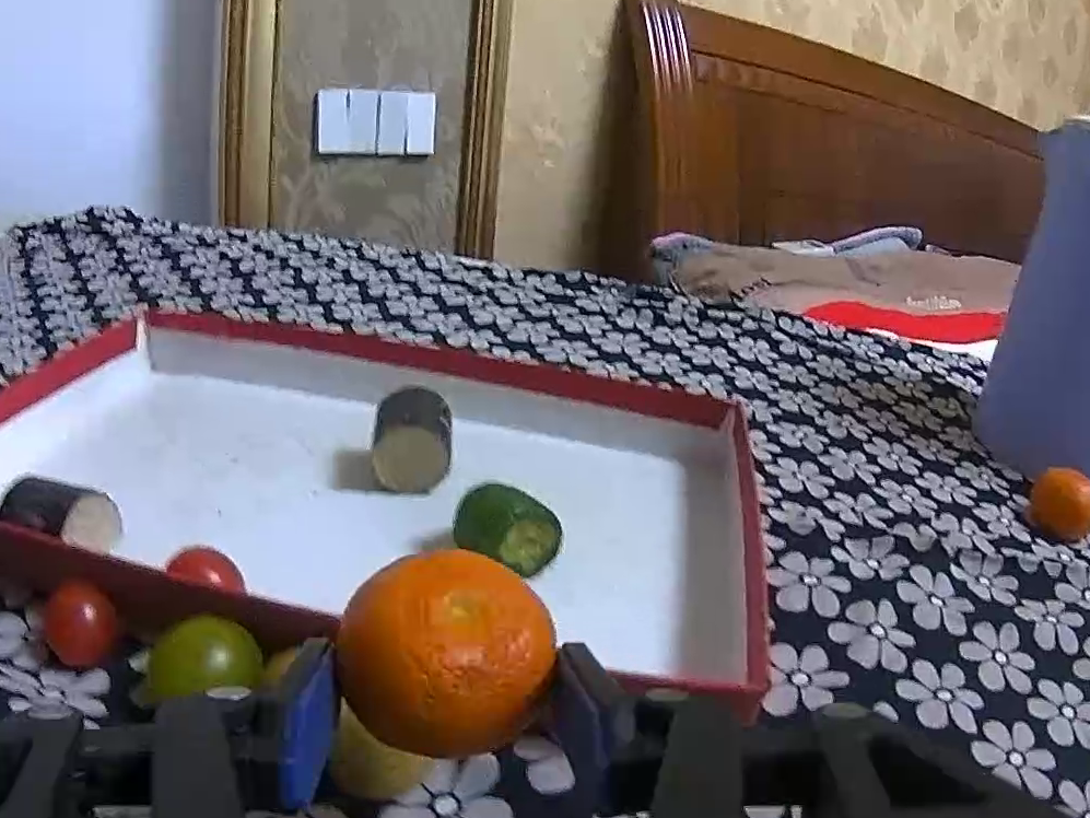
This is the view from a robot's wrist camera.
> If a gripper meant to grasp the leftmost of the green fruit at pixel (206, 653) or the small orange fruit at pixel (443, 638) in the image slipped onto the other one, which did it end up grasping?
the small orange fruit
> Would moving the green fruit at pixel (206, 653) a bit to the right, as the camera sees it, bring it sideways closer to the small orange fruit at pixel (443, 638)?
yes
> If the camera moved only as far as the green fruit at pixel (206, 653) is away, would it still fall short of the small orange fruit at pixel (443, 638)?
no
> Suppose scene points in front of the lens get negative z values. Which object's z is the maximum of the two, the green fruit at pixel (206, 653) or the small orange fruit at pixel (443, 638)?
the small orange fruit
